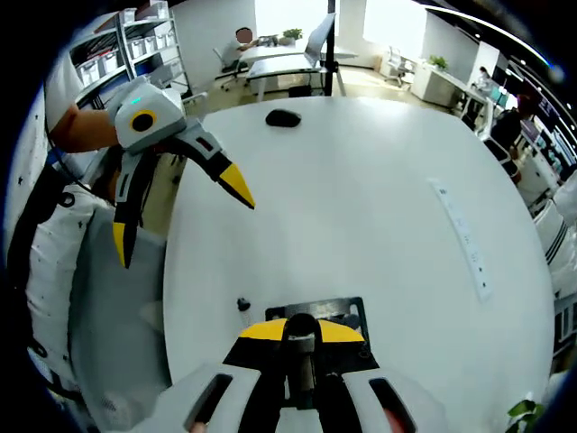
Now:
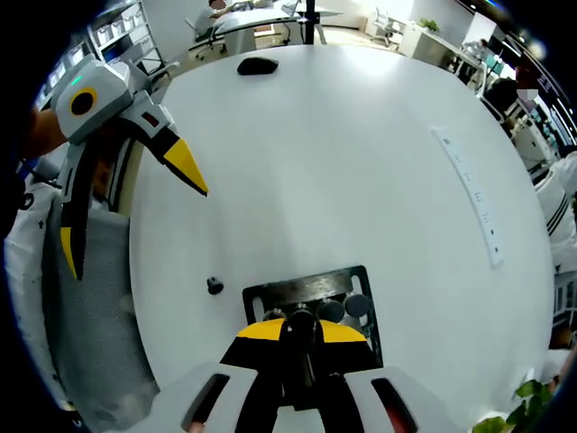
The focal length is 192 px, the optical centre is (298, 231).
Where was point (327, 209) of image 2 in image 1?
[335, 252]
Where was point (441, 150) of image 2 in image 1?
[436, 199]
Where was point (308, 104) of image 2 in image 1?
[325, 159]
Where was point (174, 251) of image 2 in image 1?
[208, 273]
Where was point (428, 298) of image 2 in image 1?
[414, 324]
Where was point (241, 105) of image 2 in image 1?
[269, 155]
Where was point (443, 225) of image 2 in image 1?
[431, 265]
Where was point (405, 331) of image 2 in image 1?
[393, 350]
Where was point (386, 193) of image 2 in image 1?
[383, 240]
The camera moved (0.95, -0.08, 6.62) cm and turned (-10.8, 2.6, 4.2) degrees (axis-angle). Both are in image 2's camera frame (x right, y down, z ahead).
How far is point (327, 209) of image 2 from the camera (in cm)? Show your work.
Match in image 1: (335, 252)
Lens distortion: small
Without the rotation = (335, 252) rotated by (10.8, -2.6, -4.2) degrees = (326, 213)
Shift in y = 213 - 209 = 4 px, too small to triangulate
Depth by eye ~ 22.6 cm
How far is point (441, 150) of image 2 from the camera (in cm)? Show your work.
Match in image 1: (436, 199)
Lens distortion: too large to triangulate
Depth by eye ~ 26.4 cm
